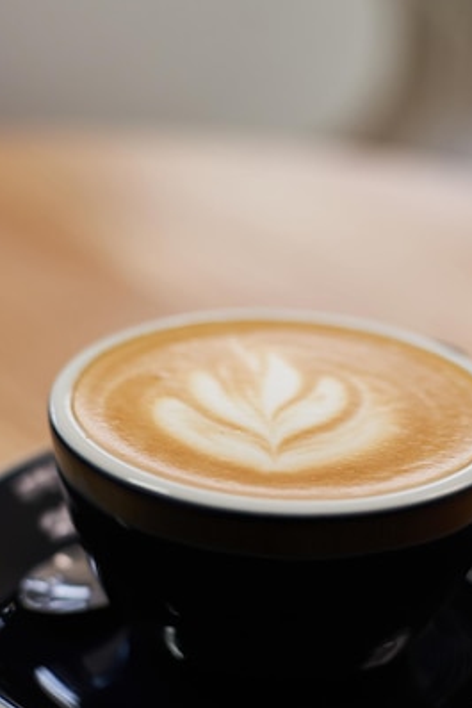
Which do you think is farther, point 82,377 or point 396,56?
point 396,56

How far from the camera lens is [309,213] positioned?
0.85 meters

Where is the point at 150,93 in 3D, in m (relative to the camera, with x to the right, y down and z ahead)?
(-0.10, -0.30, 1.49)

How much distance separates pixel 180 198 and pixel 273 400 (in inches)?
19.1

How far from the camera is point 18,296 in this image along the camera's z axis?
28.0 inches

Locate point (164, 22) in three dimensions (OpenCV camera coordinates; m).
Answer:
(-0.08, -0.37, 1.46)

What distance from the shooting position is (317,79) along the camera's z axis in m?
1.43

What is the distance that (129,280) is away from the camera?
73cm

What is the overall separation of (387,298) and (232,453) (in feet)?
1.23

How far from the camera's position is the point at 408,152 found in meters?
1.93

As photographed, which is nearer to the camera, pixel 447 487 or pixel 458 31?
pixel 447 487

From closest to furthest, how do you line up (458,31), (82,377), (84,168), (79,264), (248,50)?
(82,377), (79,264), (84,168), (248,50), (458,31)

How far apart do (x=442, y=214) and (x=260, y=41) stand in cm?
66

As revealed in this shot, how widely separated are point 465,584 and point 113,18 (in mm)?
1149

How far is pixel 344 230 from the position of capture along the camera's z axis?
32.0 inches

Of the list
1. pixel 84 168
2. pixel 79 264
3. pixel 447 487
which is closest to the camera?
pixel 447 487

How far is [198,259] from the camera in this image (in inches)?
29.9

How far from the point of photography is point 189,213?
2.73ft

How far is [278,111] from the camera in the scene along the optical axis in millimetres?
1456

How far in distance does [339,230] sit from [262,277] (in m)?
0.09

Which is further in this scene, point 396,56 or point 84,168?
point 396,56

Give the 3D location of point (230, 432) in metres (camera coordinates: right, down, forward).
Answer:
(0.00, 0.02, 0.38)

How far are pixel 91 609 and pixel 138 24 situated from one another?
114 cm
